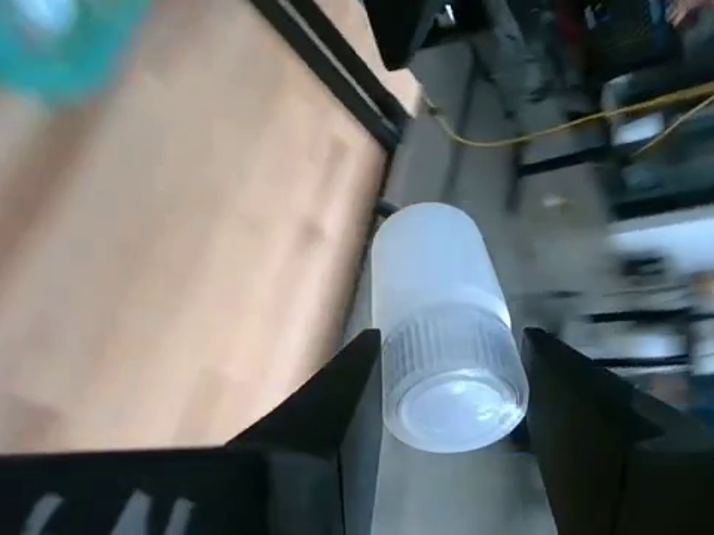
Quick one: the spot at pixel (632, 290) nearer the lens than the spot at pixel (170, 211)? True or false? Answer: False.
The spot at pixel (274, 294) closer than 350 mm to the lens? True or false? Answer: False.
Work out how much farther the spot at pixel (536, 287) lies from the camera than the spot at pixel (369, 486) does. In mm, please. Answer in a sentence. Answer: How much farther the spot at pixel (536, 287) is than the spot at pixel (369, 486) from the camera: 3199 mm.
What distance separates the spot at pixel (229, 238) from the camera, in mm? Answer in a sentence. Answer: The depth at the spot at pixel (229, 238) is 516 mm.
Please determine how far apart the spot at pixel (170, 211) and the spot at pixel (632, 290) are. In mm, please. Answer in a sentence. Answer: The spot at pixel (632, 290) lies at a distance from the spot at pixel (170, 211) of about 4533 mm.
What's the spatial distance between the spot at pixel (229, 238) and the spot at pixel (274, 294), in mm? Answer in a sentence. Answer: The direct distance between the spot at pixel (229, 238) and the spot at pixel (274, 294) works out to 79 mm.
